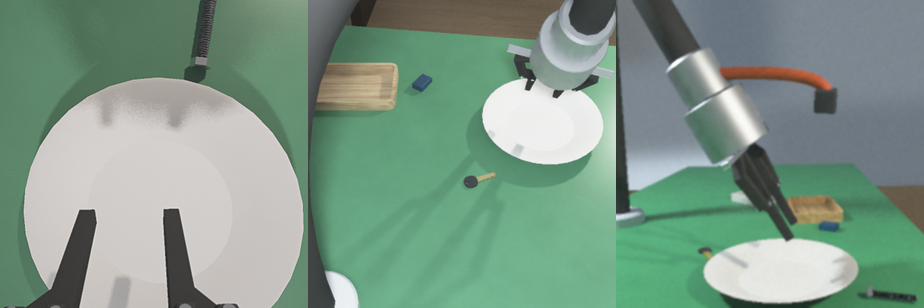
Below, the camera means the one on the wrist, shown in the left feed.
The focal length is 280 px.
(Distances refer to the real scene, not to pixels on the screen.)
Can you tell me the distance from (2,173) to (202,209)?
153 mm

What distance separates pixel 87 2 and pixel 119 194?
0.453 ft

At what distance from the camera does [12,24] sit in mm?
208

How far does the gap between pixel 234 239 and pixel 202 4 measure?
0.160m

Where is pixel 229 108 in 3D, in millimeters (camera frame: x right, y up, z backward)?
(46, 28, -174)

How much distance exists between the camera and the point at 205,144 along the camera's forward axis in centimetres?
19.0

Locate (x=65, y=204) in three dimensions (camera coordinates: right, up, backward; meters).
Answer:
(-0.064, -0.036, -0.203)

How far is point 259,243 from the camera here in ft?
0.609

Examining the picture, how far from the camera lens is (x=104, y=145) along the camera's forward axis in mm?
198

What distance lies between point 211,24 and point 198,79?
3.5 centimetres

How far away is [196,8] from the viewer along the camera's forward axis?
0.191 m

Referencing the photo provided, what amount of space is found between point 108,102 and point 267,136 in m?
0.101

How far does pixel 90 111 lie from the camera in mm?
187

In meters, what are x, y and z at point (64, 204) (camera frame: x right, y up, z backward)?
(-0.064, -0.036, -0.203)

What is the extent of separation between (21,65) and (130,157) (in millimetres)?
106

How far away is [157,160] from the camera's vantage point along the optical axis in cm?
19.8

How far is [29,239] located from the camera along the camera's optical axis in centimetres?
19.6

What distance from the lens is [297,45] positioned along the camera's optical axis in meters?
0.185
